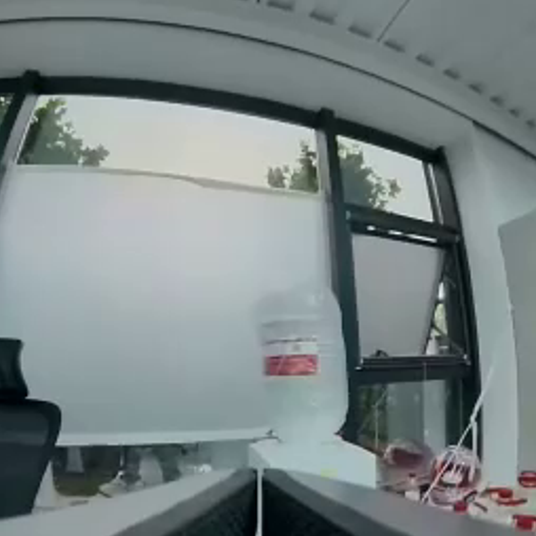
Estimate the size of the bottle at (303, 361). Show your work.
Physical size ≈ 41.4 cm
Edges: (296, 288), (312, 439)
Apparent size = sqrt((312 - 296)^2 + (439 - 288)^2) = 152 px
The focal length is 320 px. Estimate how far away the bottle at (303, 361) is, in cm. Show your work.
Distance from the camera = focal length * physical size / apparent size = 320 * 41.4 / 152 = 87.2 cm
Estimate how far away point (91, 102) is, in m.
1.401
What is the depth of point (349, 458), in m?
0.782
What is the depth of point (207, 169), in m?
1.512
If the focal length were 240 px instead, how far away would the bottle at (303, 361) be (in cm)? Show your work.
Distance from the camera = focal length * physical size / apparent size = 240 * 41.4 / 152 = 65.4 cm
